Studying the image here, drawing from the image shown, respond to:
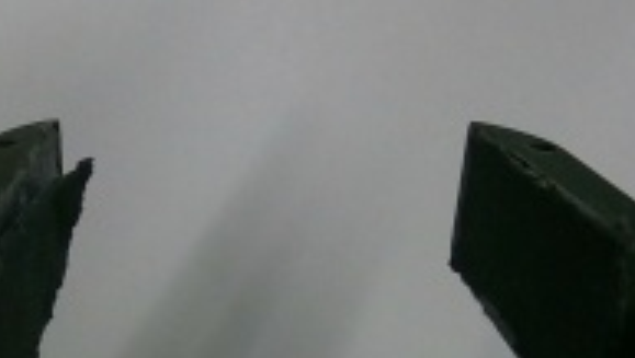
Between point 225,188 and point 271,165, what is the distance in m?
0.014

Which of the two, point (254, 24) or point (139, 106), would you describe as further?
point (254, 24)

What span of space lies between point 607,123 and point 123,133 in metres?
0.137

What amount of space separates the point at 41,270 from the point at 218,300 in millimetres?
88

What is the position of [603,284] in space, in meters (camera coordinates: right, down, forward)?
(0.027, 0.010, 0.076)

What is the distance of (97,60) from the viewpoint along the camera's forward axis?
187 millimetres

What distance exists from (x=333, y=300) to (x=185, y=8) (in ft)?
0.303

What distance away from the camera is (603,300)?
7.6cm

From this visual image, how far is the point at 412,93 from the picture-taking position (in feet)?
0.680

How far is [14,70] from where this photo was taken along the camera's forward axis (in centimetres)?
18.0

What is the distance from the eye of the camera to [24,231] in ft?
0.248

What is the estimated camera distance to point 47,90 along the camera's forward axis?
0.180m

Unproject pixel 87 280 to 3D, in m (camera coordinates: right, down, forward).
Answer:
(-0.054, 0.024, 0.162)

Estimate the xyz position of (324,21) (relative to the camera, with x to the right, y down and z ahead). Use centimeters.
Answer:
(0.1, -4.7, 21.1)

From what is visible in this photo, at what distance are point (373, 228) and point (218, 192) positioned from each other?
0.040 meters

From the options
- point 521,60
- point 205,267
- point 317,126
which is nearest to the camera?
point 205,267

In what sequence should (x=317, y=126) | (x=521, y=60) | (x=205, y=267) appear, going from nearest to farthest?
(x=205, y=267), (x=317, y=126), (x=521, y=60)

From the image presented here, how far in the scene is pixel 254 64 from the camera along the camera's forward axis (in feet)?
0.651

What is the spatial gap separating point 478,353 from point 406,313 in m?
0.019

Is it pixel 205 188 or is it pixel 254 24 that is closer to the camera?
pixel 205 188

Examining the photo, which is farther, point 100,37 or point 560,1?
point 560,1

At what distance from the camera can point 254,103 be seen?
0.193m

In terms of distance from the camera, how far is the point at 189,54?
0.195 m
